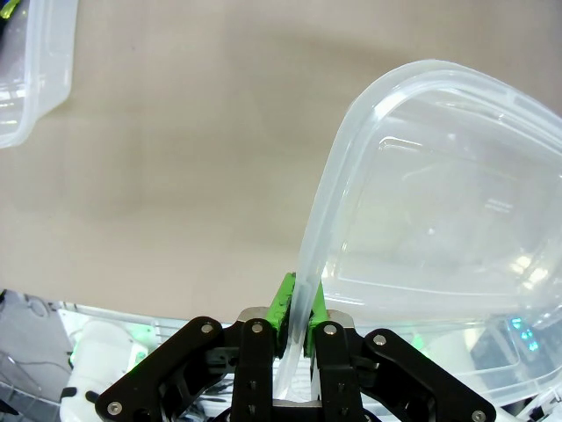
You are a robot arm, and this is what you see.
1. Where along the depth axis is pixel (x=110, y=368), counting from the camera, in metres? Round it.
about 0.52 m
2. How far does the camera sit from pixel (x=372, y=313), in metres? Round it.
about 0.24 m
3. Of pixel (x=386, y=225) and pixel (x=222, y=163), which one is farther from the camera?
pixel (x=222, y=163)
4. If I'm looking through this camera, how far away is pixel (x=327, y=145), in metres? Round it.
about 0.31 m
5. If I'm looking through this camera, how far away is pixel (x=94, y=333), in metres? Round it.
about 0.56 m
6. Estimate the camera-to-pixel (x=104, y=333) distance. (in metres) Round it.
about 0.57 m
